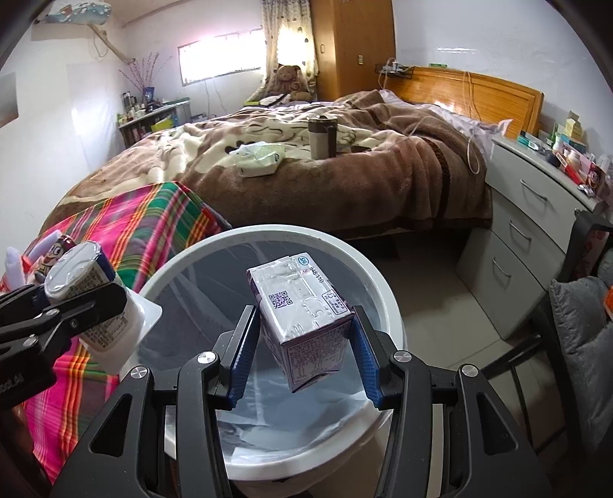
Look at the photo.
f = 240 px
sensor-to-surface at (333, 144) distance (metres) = 0.572
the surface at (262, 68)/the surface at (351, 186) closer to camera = surface at (351, 186)
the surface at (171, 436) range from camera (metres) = 0.104
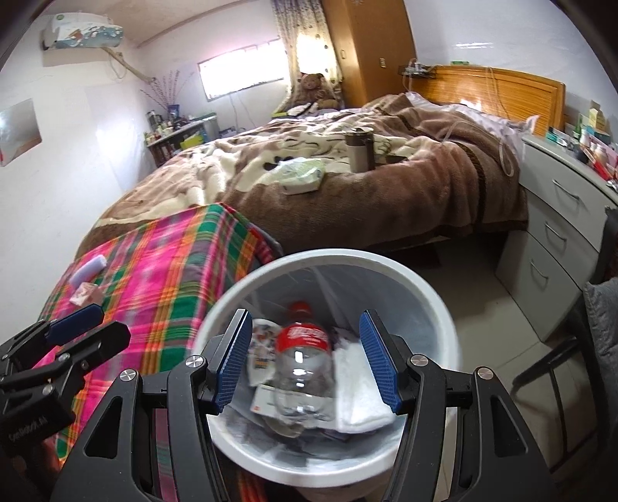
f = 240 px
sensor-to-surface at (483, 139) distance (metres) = 0.523
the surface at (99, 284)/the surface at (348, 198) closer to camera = surface at (99, 284)
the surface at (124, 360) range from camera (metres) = 0.204
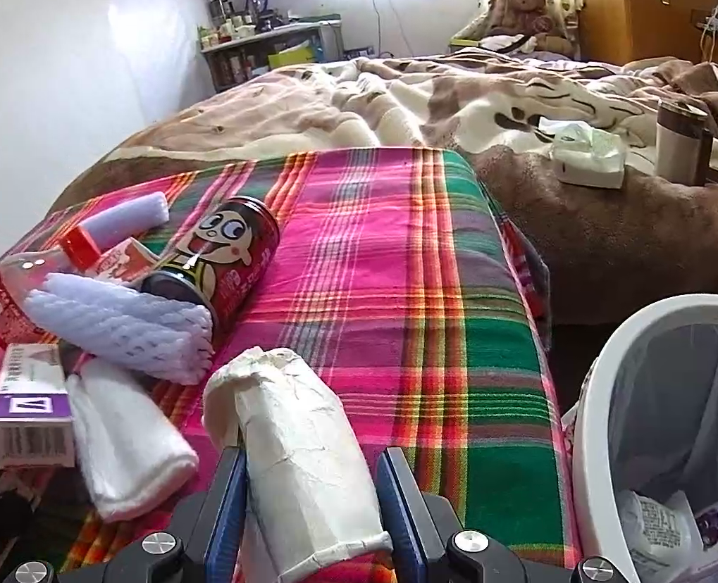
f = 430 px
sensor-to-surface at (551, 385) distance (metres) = 0.185
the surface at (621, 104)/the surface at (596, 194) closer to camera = surface at (596, 194)
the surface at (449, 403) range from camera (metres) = 0.175
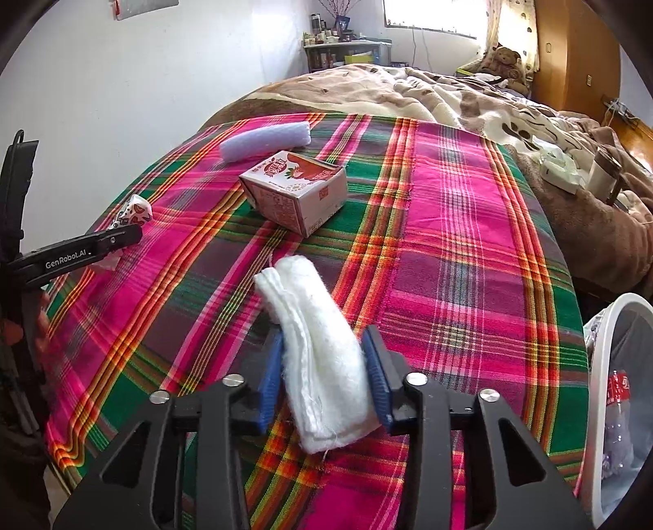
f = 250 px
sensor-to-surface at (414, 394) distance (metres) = 0.071
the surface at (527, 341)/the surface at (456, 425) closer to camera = surface at (456, 425)
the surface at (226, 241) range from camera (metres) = 0.190
